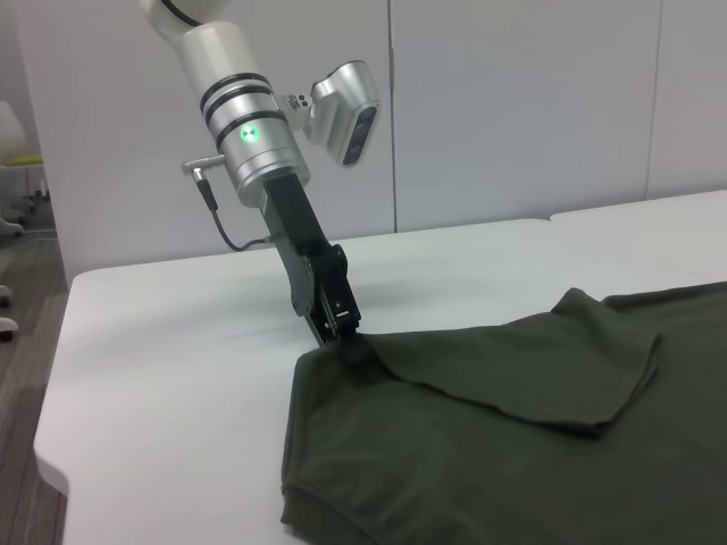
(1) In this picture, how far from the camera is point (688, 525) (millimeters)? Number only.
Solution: 320
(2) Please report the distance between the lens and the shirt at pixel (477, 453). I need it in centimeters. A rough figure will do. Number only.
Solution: 40
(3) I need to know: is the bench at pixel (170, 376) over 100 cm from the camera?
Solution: No
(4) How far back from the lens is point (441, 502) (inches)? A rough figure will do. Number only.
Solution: 14
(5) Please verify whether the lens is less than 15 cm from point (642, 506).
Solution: No
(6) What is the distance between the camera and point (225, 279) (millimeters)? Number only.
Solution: 743
